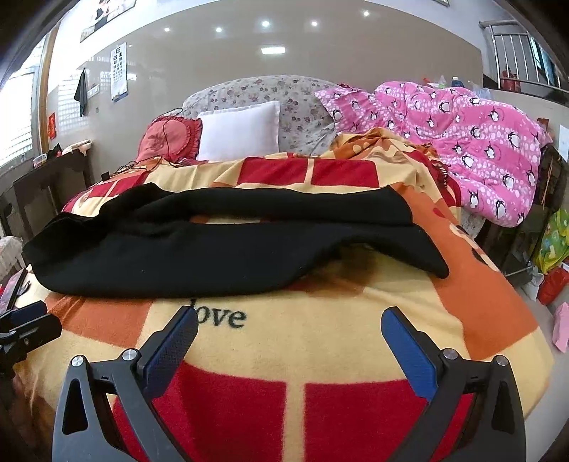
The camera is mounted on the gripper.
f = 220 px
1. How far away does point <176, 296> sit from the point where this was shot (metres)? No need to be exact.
Somewhere near 0.17 metres.
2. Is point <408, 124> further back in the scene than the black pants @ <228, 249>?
yes
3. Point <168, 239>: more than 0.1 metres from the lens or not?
yes
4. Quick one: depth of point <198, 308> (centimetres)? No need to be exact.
Somewhere near 17 centimetres.
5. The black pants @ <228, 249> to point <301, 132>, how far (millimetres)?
The distance is about 920 millimetres.
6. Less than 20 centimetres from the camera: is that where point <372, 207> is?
no
